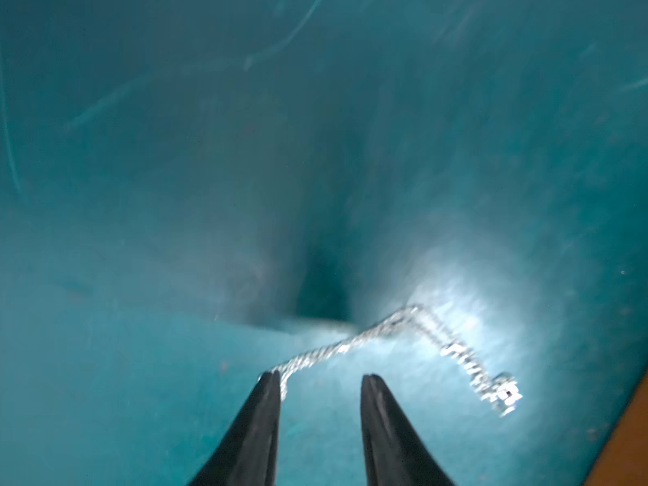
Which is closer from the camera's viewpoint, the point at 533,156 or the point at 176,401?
the point at 533,156

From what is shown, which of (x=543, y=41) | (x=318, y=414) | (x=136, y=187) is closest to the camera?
(x=543, y=41)

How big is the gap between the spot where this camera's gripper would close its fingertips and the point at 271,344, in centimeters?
3.0

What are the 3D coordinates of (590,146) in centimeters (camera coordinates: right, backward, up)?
(8.3, -8.4, 2.8)

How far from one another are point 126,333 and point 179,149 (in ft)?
0.267

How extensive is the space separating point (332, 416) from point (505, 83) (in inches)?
5.37

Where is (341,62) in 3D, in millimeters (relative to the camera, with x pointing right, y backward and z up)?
(5, -82, 52)

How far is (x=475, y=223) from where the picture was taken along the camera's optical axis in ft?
0.309

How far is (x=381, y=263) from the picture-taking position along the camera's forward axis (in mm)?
101

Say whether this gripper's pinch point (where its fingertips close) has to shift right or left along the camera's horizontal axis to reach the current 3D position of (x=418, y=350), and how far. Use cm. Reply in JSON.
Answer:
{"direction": "right", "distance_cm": 3.9}

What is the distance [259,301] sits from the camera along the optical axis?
0.110 metres

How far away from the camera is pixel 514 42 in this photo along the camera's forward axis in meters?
0.078

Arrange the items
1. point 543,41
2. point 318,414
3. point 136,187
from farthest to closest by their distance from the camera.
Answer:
point 318,414, point 136,187, point 543,41

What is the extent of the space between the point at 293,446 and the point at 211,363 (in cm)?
5.5

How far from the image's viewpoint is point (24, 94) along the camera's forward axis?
3.65 inches

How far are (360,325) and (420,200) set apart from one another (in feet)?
0.166

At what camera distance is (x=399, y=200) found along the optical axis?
9.4 cm

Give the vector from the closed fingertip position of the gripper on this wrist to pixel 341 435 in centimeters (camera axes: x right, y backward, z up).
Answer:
(0.8, -3.2, -3.6)

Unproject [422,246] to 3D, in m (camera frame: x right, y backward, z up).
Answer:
(0.035, -0.098, -0.001)

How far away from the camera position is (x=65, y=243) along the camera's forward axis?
0.109 m

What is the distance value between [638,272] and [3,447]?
0.306 meters

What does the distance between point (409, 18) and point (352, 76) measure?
21 mm

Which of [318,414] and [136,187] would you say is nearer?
[136,187]

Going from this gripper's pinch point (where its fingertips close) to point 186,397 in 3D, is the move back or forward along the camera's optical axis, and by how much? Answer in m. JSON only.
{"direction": "forward", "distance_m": 0.033}

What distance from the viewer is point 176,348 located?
0.121 metres

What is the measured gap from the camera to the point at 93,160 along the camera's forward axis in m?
0.098

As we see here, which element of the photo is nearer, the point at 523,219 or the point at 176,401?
the point at 523,219
